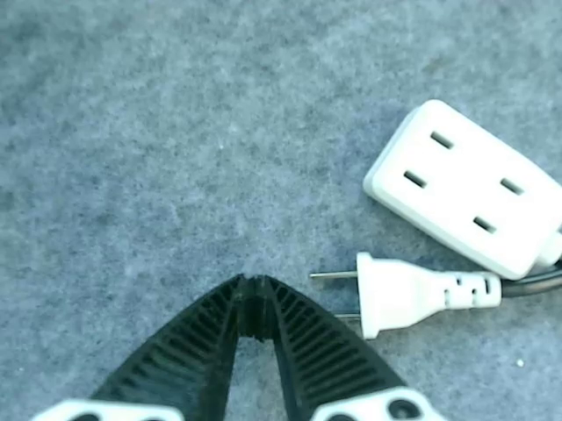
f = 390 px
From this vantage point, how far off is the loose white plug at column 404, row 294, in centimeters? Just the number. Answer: 10.9
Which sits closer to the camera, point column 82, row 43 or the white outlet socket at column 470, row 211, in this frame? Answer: white outlet socket at column 470, row 211
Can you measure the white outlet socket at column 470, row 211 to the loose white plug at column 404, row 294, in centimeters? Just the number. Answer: 2.8
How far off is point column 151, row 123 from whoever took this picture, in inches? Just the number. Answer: 4.9
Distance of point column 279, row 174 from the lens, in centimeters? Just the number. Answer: 12.3
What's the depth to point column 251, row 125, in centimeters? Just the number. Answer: 12.3
